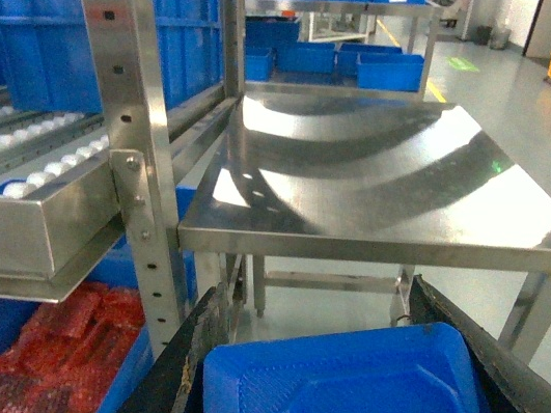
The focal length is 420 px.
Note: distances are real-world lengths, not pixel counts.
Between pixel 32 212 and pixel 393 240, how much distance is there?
405 mm

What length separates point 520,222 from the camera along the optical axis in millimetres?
580

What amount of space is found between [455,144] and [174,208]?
582 mm

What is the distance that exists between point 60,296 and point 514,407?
1.338ft

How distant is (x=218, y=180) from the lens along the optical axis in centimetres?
68.2

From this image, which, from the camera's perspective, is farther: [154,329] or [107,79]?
[154,329]

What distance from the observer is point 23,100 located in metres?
0.822

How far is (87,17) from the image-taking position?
1.257 feet

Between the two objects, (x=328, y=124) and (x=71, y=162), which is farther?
(x=328, y=124)

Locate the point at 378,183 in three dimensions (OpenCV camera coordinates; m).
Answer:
(0.167, -0.038, 0.681)

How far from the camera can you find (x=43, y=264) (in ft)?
1.210

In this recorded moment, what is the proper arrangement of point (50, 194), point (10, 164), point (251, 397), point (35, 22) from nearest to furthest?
point (251, 397) → point (50, 194) → point (10, 164) → point (35, 22)

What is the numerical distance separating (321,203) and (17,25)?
63.2 cm

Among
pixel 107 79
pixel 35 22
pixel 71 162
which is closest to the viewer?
pixel 107 79

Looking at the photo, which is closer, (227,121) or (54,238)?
(54,238)

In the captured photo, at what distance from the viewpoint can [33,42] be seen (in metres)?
0.765

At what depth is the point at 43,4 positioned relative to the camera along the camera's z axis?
74.0cm

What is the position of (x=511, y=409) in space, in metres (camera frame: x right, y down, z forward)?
(0.037, 0.032, 0.065)

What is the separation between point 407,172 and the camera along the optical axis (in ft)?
2.356

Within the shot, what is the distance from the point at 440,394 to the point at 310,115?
93.5cm

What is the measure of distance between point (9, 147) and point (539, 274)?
78.4 cm

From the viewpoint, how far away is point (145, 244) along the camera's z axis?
524 mm

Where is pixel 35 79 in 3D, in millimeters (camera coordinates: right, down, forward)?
(-451, -240, 798)
